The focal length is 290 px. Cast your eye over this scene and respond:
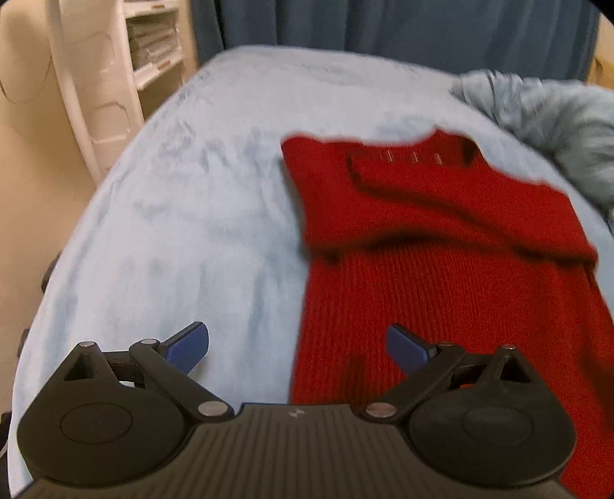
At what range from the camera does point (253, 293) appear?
222 millimetres

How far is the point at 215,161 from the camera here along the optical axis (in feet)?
1.10

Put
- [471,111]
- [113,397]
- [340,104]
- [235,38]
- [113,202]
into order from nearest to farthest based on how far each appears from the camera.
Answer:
1. [113,397]
2. [113,202]
3. [340,104]
4. [471,111]
5. [235,38]

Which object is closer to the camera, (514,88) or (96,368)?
(96,368)

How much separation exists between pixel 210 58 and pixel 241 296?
1.13 metres

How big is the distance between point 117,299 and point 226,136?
0.937 feet

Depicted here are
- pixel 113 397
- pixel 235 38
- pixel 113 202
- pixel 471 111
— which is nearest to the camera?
pixel 113 397

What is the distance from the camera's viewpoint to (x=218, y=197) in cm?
29.2

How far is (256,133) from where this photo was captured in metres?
0.40

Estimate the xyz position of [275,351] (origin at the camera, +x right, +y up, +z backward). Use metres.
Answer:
(-0.017, -0.065, -0.194)

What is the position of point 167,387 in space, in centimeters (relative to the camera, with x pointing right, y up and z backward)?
(-3.7, -3.6, -6.7)

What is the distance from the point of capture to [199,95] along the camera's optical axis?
1.688 ft

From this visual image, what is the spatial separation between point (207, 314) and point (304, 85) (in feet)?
1.96

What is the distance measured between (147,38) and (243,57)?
1.130ft

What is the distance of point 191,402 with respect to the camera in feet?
0.20

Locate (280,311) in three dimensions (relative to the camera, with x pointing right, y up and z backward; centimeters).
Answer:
(-1.5, -4.1, -21.4)

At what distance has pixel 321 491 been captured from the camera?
3.8 centimetres

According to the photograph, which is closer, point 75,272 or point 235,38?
point 75,272

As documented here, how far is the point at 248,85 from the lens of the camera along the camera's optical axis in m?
0.57

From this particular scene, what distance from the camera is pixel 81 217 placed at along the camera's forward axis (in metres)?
0.27

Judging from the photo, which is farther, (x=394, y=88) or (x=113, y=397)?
(x=394, y=88)

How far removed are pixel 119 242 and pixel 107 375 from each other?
223 mm

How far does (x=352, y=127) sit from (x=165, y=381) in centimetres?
46.7
